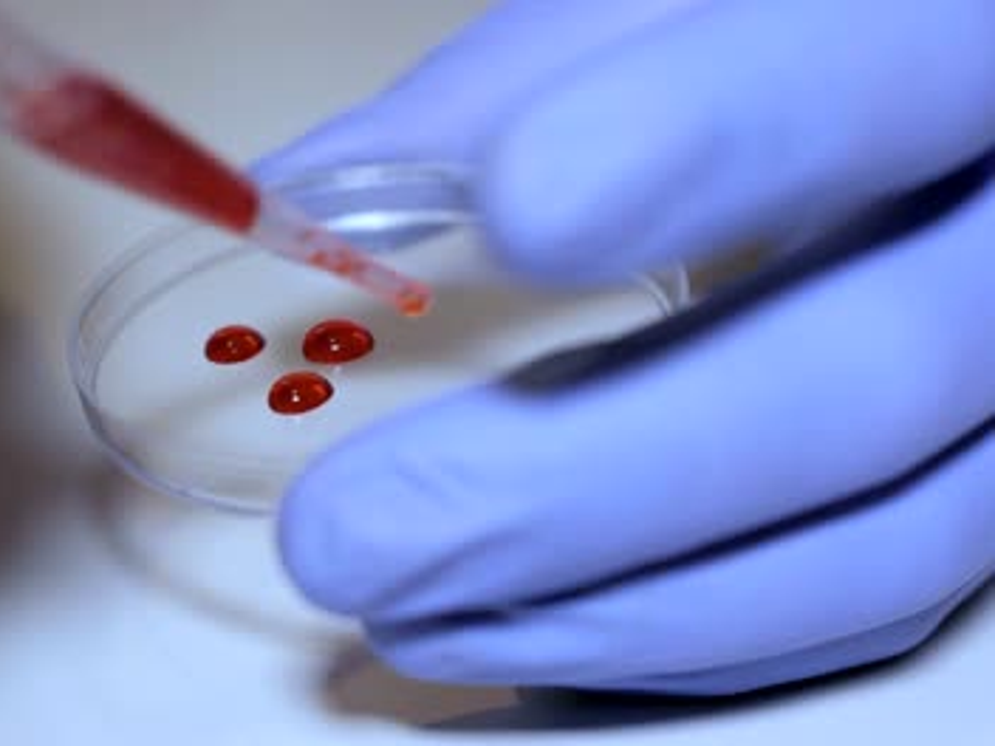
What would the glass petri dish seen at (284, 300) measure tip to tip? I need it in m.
0.061 meters

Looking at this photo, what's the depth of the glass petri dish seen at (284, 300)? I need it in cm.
30.2 centimeters

